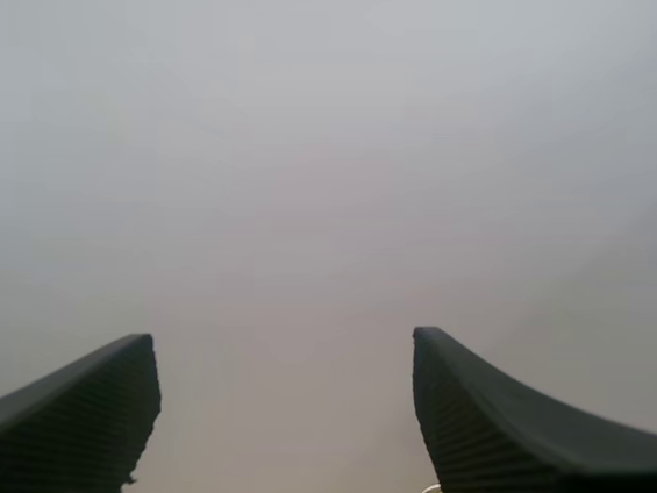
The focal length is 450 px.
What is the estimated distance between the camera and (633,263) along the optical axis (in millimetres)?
497

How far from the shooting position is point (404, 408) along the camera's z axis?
543 mm

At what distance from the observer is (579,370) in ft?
1.709

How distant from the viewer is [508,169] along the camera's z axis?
0.490m

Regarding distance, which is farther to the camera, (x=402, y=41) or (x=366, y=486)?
(x=366, y=486)

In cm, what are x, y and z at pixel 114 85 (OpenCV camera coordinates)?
(-23.0, -17.3, 48.8)

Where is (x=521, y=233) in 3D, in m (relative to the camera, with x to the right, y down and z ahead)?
(0.216, -0.015, 0.501)

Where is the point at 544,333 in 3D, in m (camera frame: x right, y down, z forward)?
(0.251, 0.101, 0.517)

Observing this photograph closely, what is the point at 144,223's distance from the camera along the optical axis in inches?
20.38

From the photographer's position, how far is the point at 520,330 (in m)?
0.519

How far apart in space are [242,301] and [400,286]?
184mm

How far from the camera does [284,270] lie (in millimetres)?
521

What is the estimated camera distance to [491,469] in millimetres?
70

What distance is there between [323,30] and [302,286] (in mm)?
277

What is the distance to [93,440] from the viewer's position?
0.090 m

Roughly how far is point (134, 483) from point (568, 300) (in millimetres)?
583

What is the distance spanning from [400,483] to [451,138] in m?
0.421

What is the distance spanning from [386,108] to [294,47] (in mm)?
116

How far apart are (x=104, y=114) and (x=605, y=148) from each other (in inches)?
21.47
